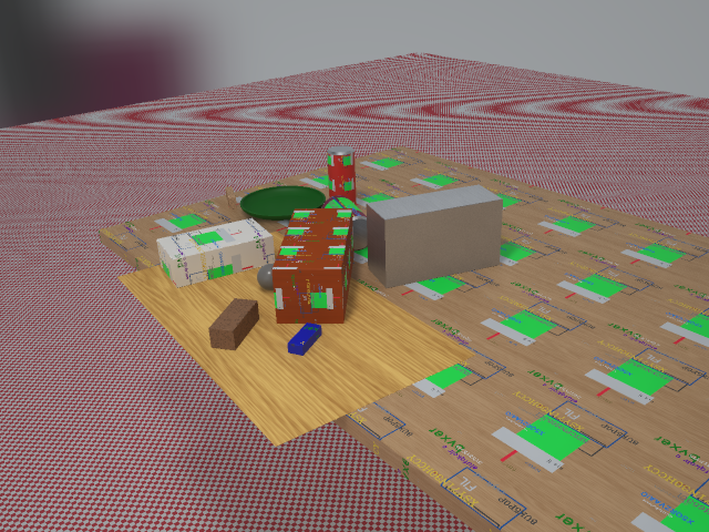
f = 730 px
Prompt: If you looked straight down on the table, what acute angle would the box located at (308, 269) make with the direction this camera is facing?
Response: ~5°

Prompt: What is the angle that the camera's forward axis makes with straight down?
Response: ~64°

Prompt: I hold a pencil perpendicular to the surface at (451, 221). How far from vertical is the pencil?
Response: ~90°

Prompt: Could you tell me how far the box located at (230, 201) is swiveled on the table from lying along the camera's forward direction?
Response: ~14°

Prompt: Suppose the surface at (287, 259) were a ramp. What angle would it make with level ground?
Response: ~0°

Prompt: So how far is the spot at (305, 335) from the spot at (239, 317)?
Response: ~9.8 centimeters

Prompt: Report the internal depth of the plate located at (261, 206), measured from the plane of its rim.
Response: ~1.5 centimeters

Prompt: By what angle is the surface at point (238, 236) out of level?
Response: ~0°

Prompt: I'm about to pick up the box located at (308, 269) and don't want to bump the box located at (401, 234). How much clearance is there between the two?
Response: ~2.7 centimeters

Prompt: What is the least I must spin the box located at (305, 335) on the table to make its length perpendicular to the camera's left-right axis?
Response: ~24°

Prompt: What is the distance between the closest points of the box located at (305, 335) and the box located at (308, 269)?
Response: ~2.3 centimeters

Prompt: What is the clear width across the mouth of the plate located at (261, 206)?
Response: ~16.6 centimeters

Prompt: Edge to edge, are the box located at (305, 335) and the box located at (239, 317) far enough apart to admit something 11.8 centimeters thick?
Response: no

